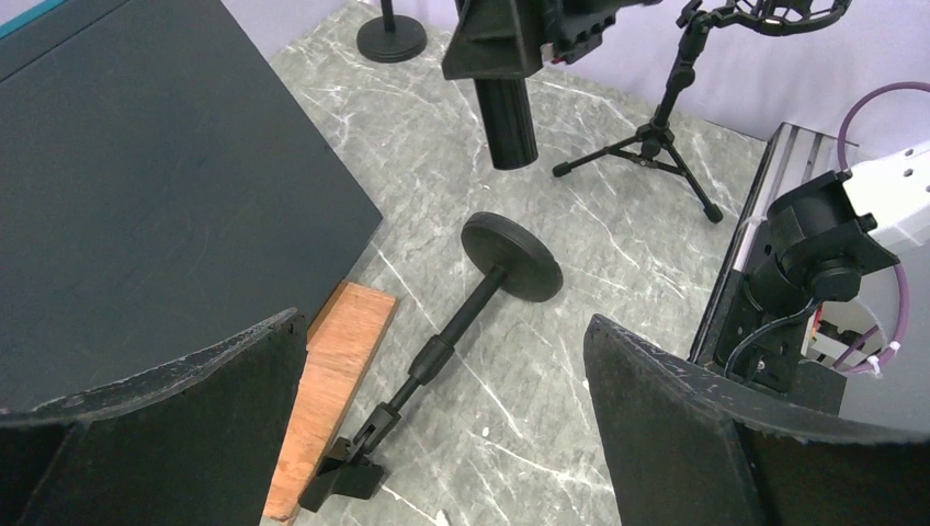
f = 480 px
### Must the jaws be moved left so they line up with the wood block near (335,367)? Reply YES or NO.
YES

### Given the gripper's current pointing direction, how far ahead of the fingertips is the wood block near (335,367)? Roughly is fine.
About 12 centimetres

